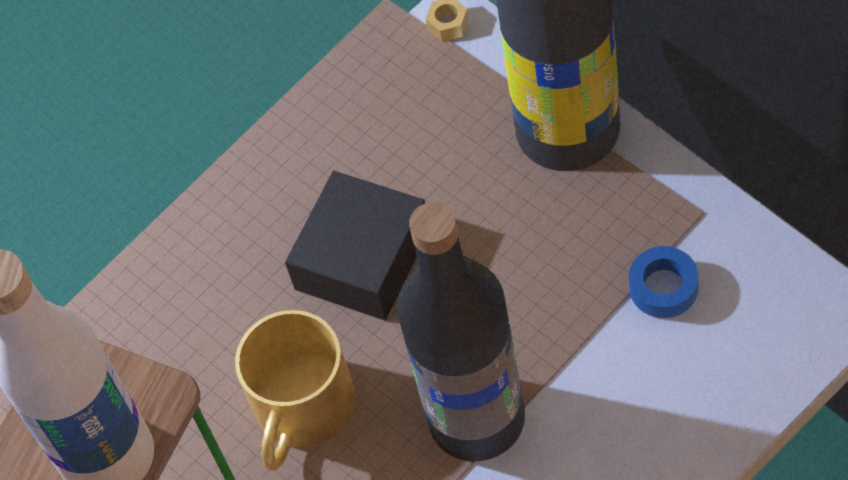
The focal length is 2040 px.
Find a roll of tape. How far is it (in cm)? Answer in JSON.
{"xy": [658, 263], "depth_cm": 161.8}
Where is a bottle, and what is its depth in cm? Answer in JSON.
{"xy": [459, 343], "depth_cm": 140.0}
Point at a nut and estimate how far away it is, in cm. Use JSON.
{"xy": [450, 27], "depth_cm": 175.0}
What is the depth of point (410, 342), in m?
1.422
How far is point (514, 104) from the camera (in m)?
1.644
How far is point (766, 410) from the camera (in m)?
1.560
